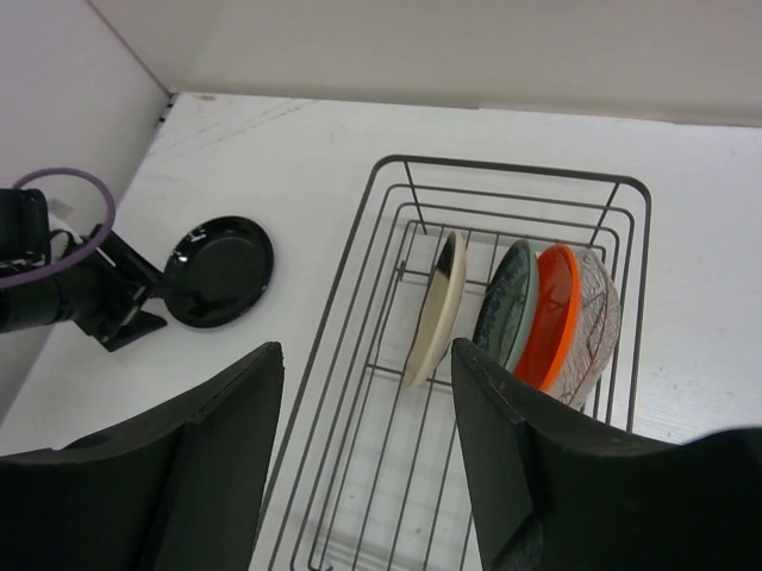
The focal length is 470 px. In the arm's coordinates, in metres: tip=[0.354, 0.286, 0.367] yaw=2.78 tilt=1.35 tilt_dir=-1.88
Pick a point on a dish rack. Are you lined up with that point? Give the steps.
Dish rack: pixel (366, 493)
Going straight down, the gripper lands at: (460, 466)
Gap right in the image: about -0.092 m
Gap up in the image: about -0.021 m
Image right, in the arm's axes = (cos(yaw), sin(yaw)) = (cos(2.78), sin(2.78)) = (-0.935, 0.354)
Image up, in the arm's axes = (-sin(yaw), cos(yaw)) = (-0.354, -0.935)
Move = gap right * image right + gap up * image up = -0.092 * (-0.935, 0.354) + (-0.021) * (-0.354, -0.935) = (0.093, -0.013) m
Goal = tip + move = (0.354, 0.286) + (0.093, -0.013) = (0.447, 0.273) m
Distance to move = sqrt(0.093^2 + (-0.013)^2) = 0.094 m
Lined up (within 0.02 m)? 0.094 >= 0.02, so no
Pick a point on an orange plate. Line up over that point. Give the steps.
Orange plate: pixel (551, 336)
Going straight down, the gripper lands at: (460, 466)
Gap right in the image: about 0.085 m
Gap up in the image: about 0.076 m
Image right, in the arm's axes = (cos(yaw), sin(yaw)) = (cos(2.78), sin(2.78)) = (-0.935, 0.354)
Image up, in the arm's axes = (-sin(yaw), cos(yaw)) = (-0.354, -0.935)
Move = gap right * image right + gap up * image up = 0.085 * (-0.935, 0.354) + 0.076 * (-0.354, -0.935) = (-0.106, -0.041) m
Goal = tip + move = (0.354, 0.286) + (-0.106, -0.041) = (0.248, 0.245) m
Distance to move = sqrt((-0.106)^2 + (-0.041)^2) = 0.114 m
Lined up to begin with (within 0.02 m)? 0.114 >= 0.02, so no
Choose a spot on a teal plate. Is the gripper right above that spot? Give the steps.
Teal plate: pixel (506, 314)
Going straight down, the gripper lands at: (460, 466)
Gap right in the image: about 0.058 m
Gap up in the image: about 0.124 m
Image right, in the arm's axes = (cos(yaw), sin(yaw)) = (cos(2.78), sin(2.78)) = (-0.935, 0.354)
Image up, in the arm's axes = (-sin(yaw), cos(yaw)) = (-0.354, -0.935)
Move = gap right * image right + gap up * image up = 0.058 * (-0.935, 0.354) + 0.124 * (-0.354, -0.935) = (-0.098, -0.095) m
Goal = tip + move = (0.354, 0.286) + (-0.098, -0.095) = (0.256, 0.191) m
Distance to move = sqrt((-0.098)^2 + (-0.095)^2) = 0.136 m
Lined up (within 0.02 m)? 0.136 >= 0.02, so no
